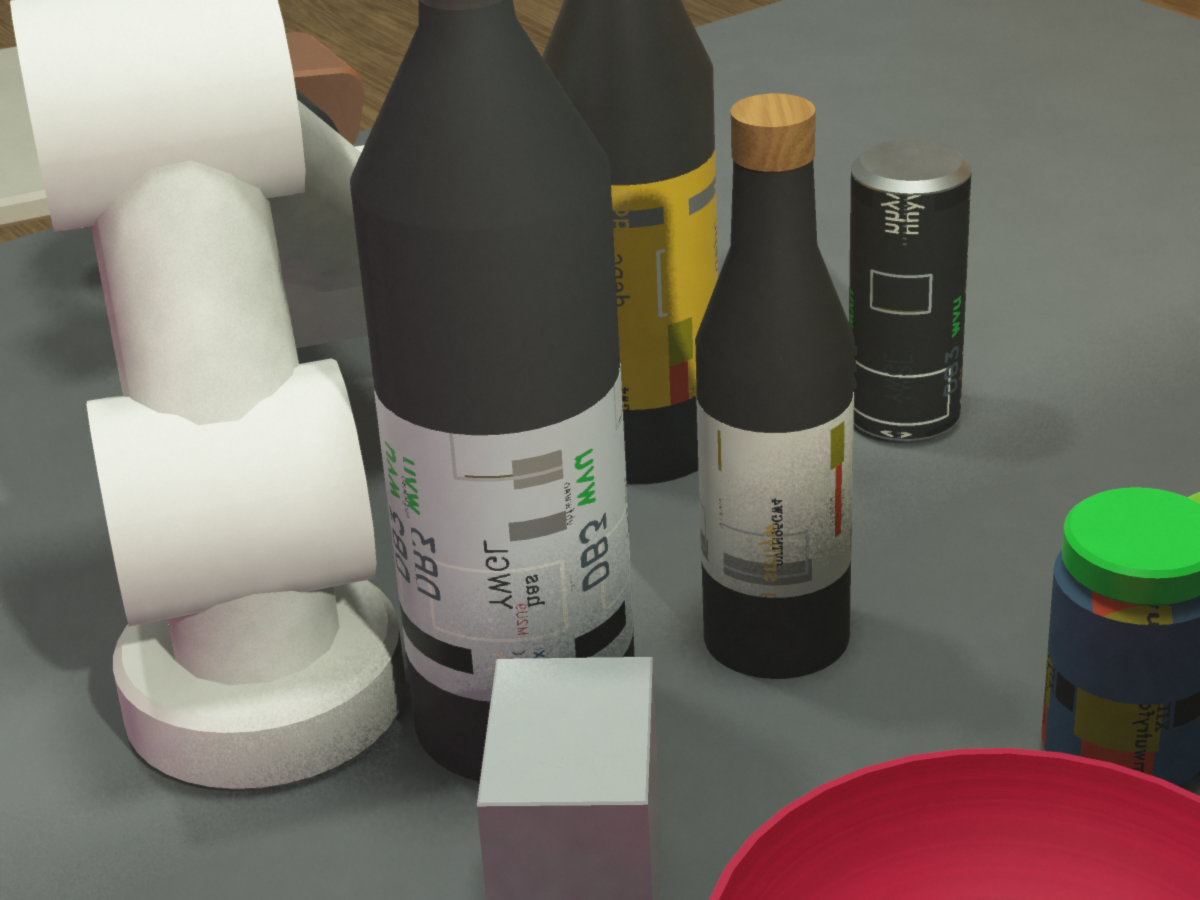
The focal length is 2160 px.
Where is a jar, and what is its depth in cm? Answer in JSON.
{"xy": [1127, 634], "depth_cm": 74.9}
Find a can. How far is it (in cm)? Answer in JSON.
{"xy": [908, 287], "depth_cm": 96.0}
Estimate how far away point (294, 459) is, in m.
0.775
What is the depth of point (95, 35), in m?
0.758
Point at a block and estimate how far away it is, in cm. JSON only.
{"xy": [571, 781], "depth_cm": 68.4}
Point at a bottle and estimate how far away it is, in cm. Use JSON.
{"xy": [775, 414], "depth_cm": 79.7}
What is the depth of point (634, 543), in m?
0.948
